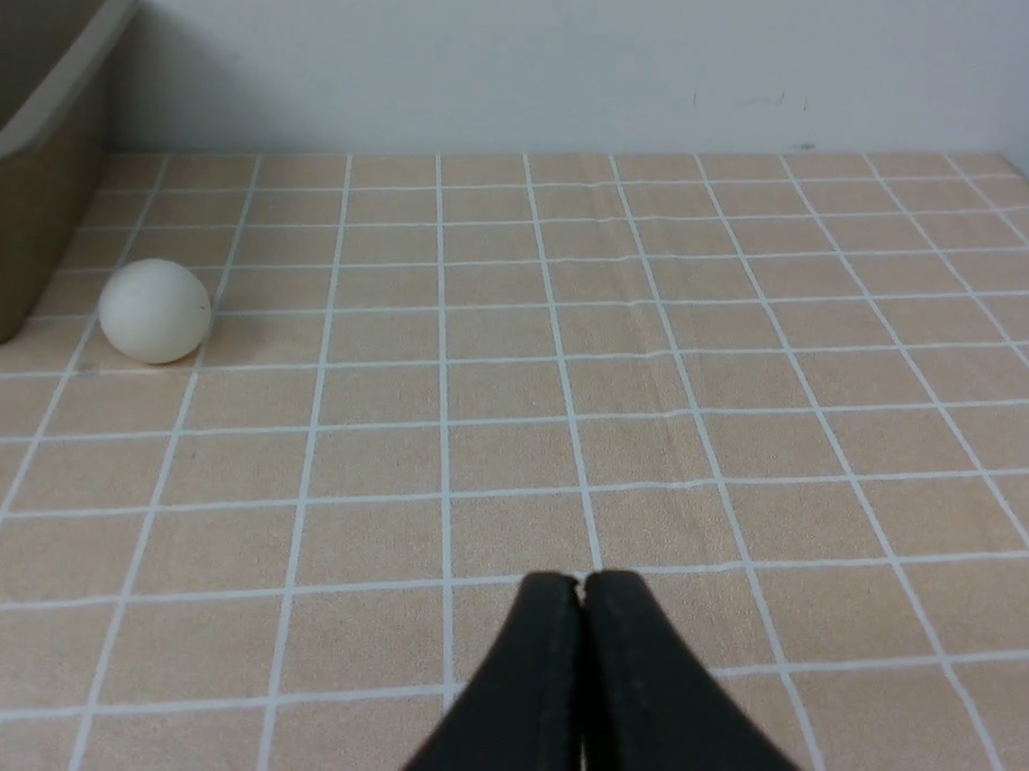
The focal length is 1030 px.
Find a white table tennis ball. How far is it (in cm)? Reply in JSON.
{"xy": [154, 295], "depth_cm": 39.1}
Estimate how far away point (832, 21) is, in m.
0.530
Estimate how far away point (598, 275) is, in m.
0.470
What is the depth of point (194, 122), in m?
0.559
